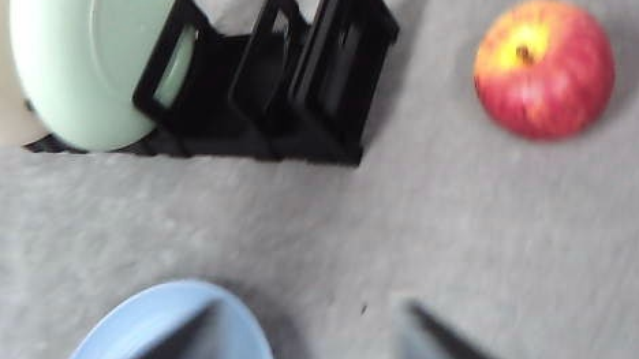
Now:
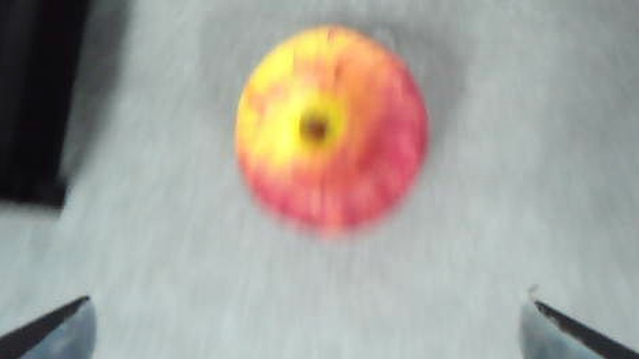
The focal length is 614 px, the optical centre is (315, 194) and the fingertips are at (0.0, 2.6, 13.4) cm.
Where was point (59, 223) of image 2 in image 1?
[355, 174]
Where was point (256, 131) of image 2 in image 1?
[487, 58]
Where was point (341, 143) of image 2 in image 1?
[543, 55]
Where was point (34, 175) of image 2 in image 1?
[346, 134]
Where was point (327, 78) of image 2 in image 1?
[533, 20]
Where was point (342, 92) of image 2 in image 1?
[543, 26]
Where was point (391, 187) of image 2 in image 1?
[580, 80]
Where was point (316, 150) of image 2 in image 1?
[527, 64]
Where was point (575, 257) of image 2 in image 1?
out of view
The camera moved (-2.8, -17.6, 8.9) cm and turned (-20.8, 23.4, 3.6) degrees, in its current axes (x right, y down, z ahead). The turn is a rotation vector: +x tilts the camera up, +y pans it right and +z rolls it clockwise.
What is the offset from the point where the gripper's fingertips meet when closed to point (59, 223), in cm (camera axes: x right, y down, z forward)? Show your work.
Same point in image 1: (355, 174)
Lens distortion: small
Corrected for the turn = (355, 174) rotated by (20.8, -23.4, -3.6) degrees = (75, -69)
Parallax in y = -69 − 223 = -292 px
Pixels from centre = -69 − 194 = -263 px
Depth = (focal length × move down − pixels from centre × move ahead) ÷ parallax = (614 × (-17.6) − (-263) × 8.9) ÷ (-292) = (-10806.4 − (-2340.7)) ÷ (-292) = -8465.7 ÷ (-292) = 29.0 cm
Right of the camera = (x − centre x) × depth ÷ focal length = (59 − 315) × 29.0 ÷ 614 = -12.1 cm
Down from the camera = (y − centre y) × depth ÷ focal length = (223 − 194) × 29.0 ÷ 614 = 1.4 cm
From the fingertips = (right, down, depth) − fingertips = (-12.1, 1.4, 29.0) − (0.0, 2.6, 13.4) = (-12.1, -1.2, 15.6) cm
Between the fingers? no
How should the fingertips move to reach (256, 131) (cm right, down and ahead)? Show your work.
Same point in image 1: (487, 58)
Lens distortion: small
Corrected for the turn = (487, 58) rotated by (20.8, -23.4, -3.6) degrees = (218, -208)
Parallax in y = -208 − 131 = -339 px
Pixels from centre = -208 − 194 = -402 px
Depth = (focal length × move down − pixels from centre × move ahead) ÷ parallax = (614 × (-17.6) − (-402) × 8.9) ÷ (-339) = (-10806.4 − (-3577.8)) ÷ (-339) = -7228.6 ÷ (-339) = 21.3 cm
Right of the camera = (x − centre x) × depth ÷ focal length = (256 − 315) × 21.3 ÷ 614 = -2.0 cm
Down from the camera = (y − centre y) × depth ÷ focal length = (131 − 194) × 21.3 ÷ 614 = -2.2 cm
From the fingertips = (right, down, depth) − fingertips = (-2.0, -2.2, 21.3) − (0.0, 2.6, 13.4) = (-2.0, -4.8, 7.9) cm
Between the fingers? no
